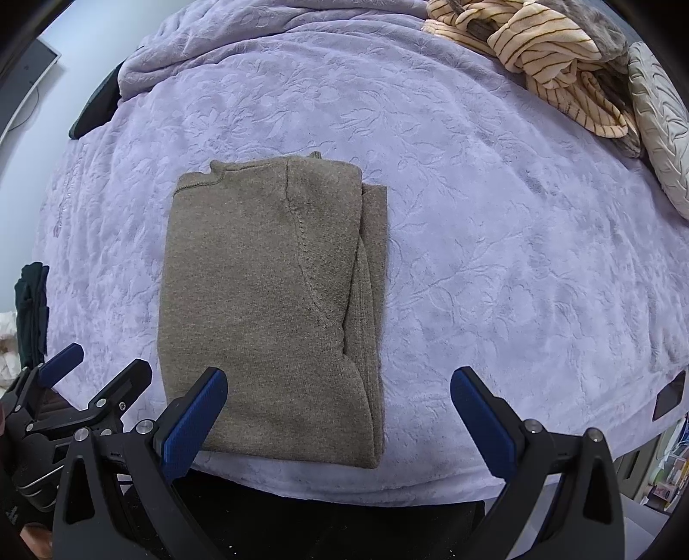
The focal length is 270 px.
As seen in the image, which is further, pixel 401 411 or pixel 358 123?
pixel 358 123

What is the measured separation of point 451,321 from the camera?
21.3cm

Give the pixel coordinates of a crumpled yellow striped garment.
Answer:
[554, 56]

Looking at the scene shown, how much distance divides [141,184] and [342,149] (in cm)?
29.8

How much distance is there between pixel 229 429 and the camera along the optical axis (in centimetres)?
18.9

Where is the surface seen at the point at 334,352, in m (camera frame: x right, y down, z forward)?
(-0.002, 0.039, 0.173)

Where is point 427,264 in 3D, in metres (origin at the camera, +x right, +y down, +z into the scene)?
(0.080, -0.026, 0.226)

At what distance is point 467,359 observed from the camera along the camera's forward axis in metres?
0.202

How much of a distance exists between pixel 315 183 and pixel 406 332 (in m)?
0.144

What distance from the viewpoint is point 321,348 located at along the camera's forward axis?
0.582 feet

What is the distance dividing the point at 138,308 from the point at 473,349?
0.369 m

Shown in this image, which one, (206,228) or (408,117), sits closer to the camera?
(206,228)

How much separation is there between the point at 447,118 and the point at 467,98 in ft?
0.203

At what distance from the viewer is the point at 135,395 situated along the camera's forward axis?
0.113m

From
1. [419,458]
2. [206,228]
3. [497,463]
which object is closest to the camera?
[497,463]

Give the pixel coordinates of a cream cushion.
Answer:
(659,120)

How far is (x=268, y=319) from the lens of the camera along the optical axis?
0.197 meters

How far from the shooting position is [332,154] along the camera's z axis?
0.258 metres

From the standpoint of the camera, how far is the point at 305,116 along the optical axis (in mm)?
267
